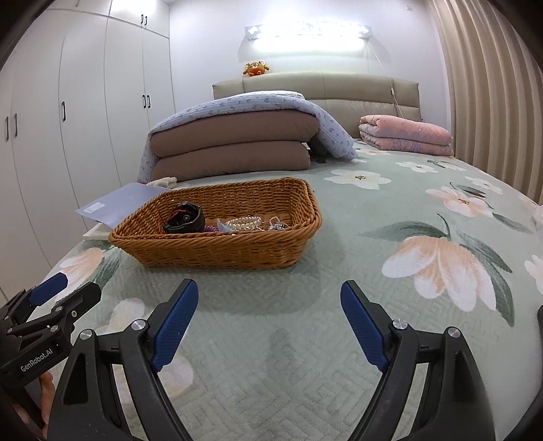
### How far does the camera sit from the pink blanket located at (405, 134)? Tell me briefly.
98.4 centimeters.

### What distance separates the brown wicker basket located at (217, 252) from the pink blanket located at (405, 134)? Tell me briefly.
About 130.2 centimeters.

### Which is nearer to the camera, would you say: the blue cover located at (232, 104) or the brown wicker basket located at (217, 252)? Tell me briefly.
The brown wicker basket, I think.

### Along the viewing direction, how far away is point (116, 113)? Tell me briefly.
Close to 102.2 centimeters.

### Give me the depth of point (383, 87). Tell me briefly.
Roughly 131.1 centimeters.

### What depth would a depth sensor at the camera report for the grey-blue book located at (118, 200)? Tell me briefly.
About 44.5 centimeters.

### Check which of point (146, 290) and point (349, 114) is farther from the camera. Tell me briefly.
Point (349, 114) is more distant.

